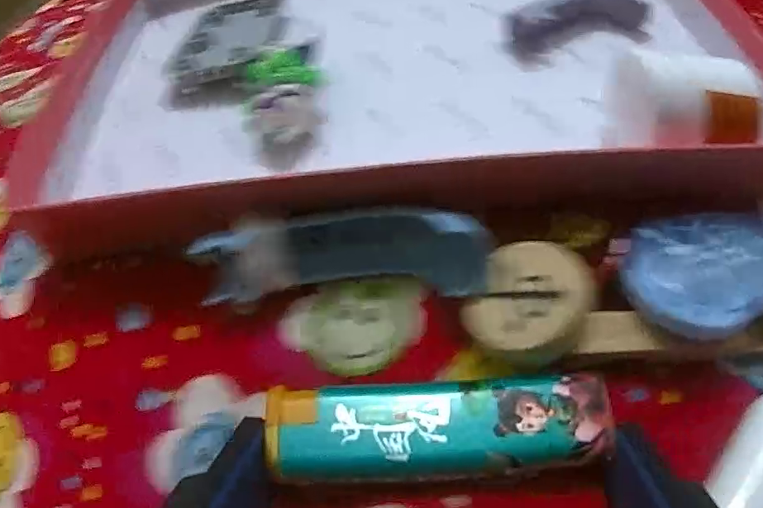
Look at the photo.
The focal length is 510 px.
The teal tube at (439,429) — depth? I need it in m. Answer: 0.11 meters.
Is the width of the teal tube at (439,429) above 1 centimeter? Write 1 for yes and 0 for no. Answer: 1
